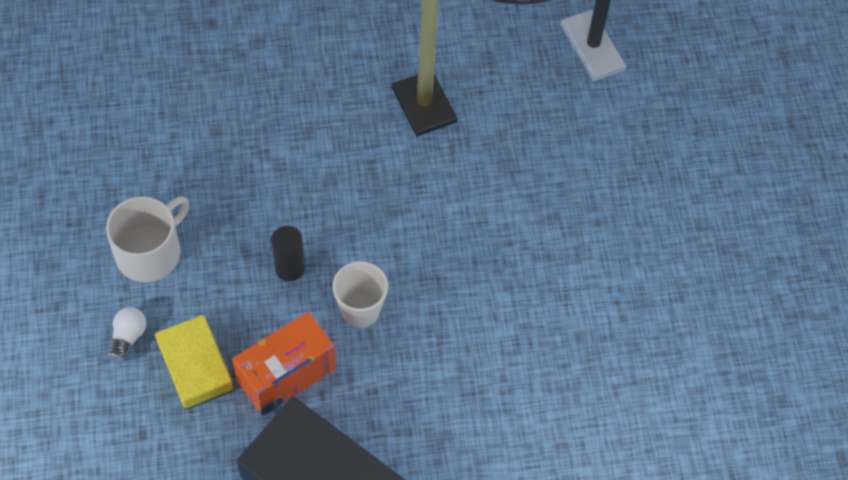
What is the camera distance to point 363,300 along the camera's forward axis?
200.2cm

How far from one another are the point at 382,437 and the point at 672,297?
1.479 feet

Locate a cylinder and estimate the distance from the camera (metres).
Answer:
[288, 253], 1.944 metres

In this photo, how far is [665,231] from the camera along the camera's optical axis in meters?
2.074

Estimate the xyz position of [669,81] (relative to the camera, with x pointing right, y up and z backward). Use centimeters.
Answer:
(36.9, 23.8, -219.7)

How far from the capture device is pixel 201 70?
2.180m

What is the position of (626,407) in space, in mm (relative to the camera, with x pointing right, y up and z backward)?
(269, -223, -1944)

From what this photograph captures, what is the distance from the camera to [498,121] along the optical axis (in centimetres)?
215.3

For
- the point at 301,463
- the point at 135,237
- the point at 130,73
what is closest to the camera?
the point at 301,463

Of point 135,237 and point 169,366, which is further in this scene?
point 135,237

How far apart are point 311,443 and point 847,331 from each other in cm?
75.4

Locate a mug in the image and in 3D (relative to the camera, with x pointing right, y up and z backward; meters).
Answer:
(145, 237), at (-0.388, 0.003, -2.038)

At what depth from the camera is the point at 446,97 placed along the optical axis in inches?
84.81

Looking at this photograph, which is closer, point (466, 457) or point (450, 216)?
point (466, 457)

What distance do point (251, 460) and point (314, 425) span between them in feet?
0.296

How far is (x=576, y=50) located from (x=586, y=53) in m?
0.021

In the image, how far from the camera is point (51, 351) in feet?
6.418

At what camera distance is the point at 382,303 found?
1943 mm

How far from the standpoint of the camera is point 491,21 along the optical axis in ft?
7.349
